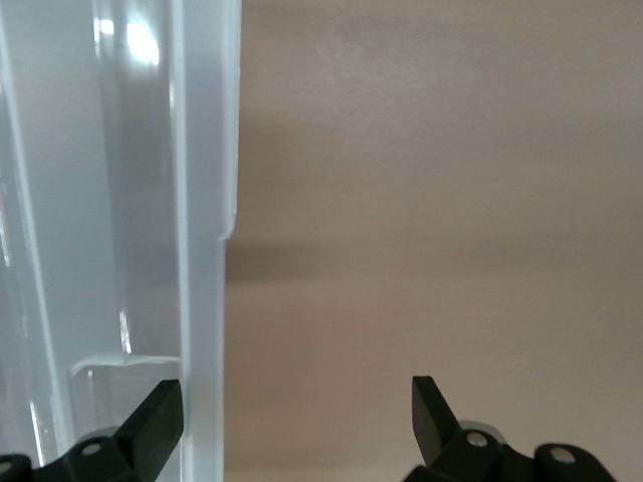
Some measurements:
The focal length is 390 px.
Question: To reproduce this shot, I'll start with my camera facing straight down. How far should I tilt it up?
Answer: 19 deg

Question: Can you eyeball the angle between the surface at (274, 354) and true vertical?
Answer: 90 deg

